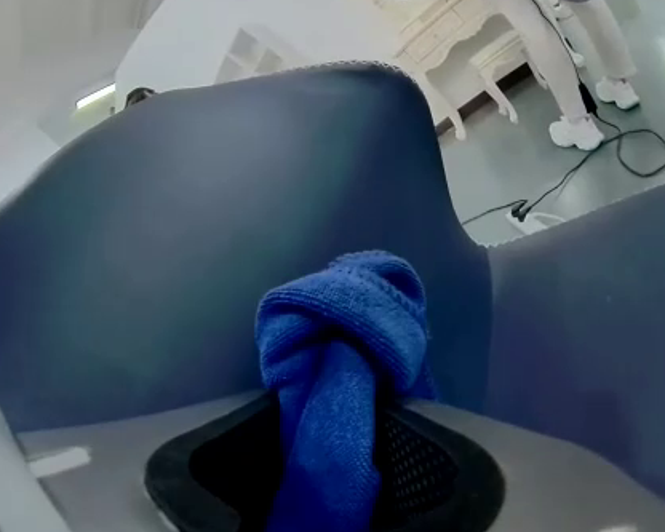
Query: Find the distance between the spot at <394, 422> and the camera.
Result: about 2.9 inches
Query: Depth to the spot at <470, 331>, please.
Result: about 8.0 inches
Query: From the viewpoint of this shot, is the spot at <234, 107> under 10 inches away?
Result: yep
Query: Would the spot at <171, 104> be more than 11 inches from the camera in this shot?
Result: nope
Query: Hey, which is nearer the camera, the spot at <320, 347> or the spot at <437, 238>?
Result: the spot at <320, 347>
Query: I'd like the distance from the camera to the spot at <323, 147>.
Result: about 7.3 inches
